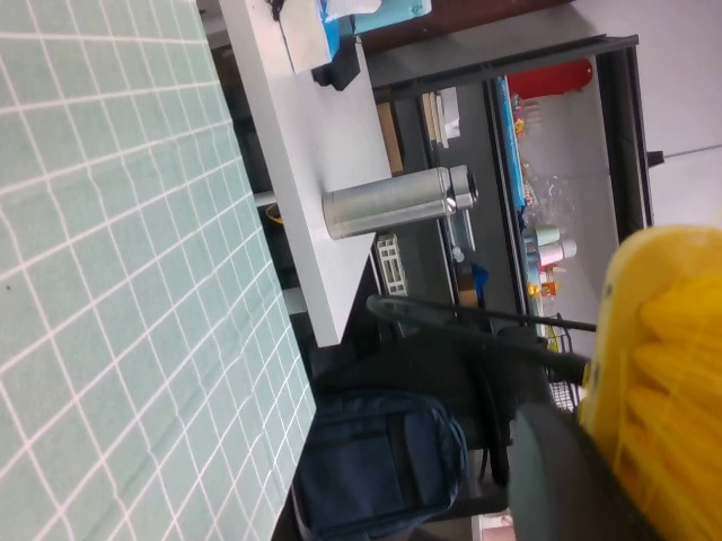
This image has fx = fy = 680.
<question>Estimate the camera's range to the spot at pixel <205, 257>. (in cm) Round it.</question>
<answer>About 59 cm from the camera.</answer>
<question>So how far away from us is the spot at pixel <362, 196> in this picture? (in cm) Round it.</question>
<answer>It's about 106 cm away.</answer>
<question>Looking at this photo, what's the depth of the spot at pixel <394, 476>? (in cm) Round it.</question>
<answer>The camera is 160 cm from the spot at pixel <394, 476>.</answer>
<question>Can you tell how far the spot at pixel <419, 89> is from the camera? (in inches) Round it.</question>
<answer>99 in or so.</answer>
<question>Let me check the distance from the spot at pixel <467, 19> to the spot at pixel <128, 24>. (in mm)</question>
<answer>Around 2293 mm.</answer>
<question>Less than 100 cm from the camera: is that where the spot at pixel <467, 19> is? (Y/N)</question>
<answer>N.</answer>
